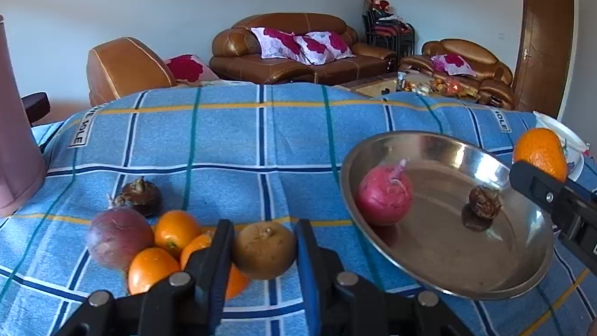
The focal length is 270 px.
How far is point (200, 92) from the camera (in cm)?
32.4
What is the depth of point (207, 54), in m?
2.512
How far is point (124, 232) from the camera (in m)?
0.163
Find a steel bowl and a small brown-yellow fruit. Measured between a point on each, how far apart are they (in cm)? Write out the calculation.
Steel bowl: at (473, 266), depth ≈ 16.6 cm
Small brown-yellow fruit: at (265, 247), depth ≈ 10.1 cm
Difference across the image ≈ 18.7 cm
Depth difference = 16.6 - 10.1 = 6.5 cm
Total distance = √(difference across the image² + depth difference²) = √(18.7² + 6.5²) = 19.8 cm
